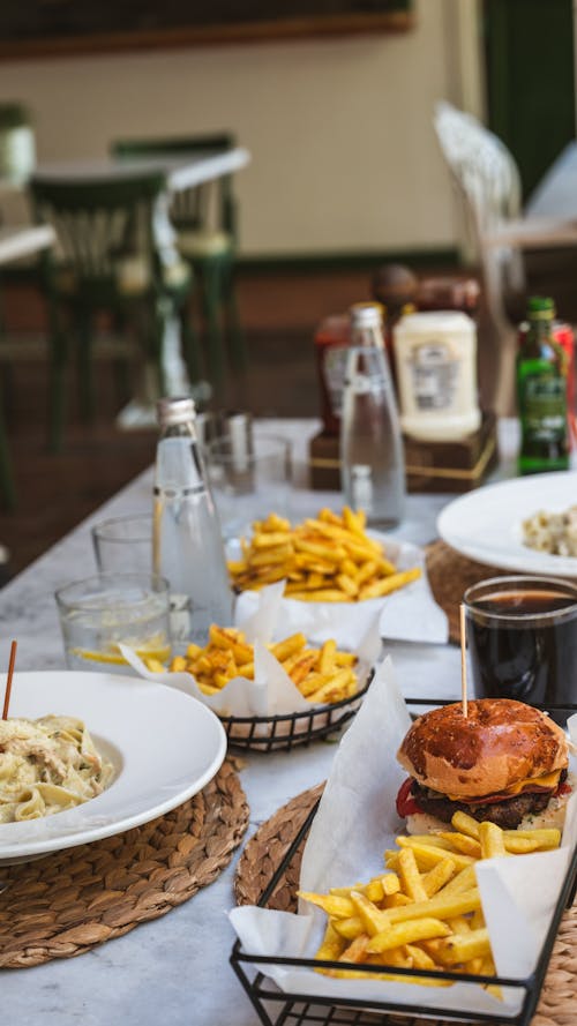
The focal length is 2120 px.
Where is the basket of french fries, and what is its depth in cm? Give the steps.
Position in the image: (270, 679)
Endpoints: (132, 663), (367, 686)
Size in the image = √((367 − 132)² + (686 − 663)²) = 236 px
Actual size ≈ 19.4 cm
Depth = focal length × actual size / size in the image = 2120 × 19.4 / 236 = 174.3 cm
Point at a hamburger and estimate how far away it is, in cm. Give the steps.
Position in the image: (485, 768)
Endpoints: (406, 770), (566, 763)
Size in the image = √((566 − 406)² + (770 − 763)²) = 160 px
Actual size ≈ 11.0 cm
Depth = focal length × actual size / size in the image = 2120 × 11.0 / 160 = 145.8 cm
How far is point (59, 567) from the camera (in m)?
2.32
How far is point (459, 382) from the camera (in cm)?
250.1
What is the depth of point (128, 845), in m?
1.60
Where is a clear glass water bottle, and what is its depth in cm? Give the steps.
Position in the image: (188, 530)
Endpoints: (172, 398), (202, 643)
Size in the image = √((202 − 172)² + (643 − 398)²) = 247 px
Actual size ≈ 22.6 cm
Depth = focal length × actual size / size in the image = 2120 × 22.6 / 247 = 194.0 cm
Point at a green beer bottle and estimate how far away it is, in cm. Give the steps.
Position in the image: (542, 394)
Endpoints: (540, 297), (545, 470)
Size in the image = √((545 − 540)² + (470 − 297)²) = 173 px
Actual size ≈ 19.7 cm
Depth = focal length × actual size / size in the image = 2120 × 19.7 / 173 = 241.4 cm
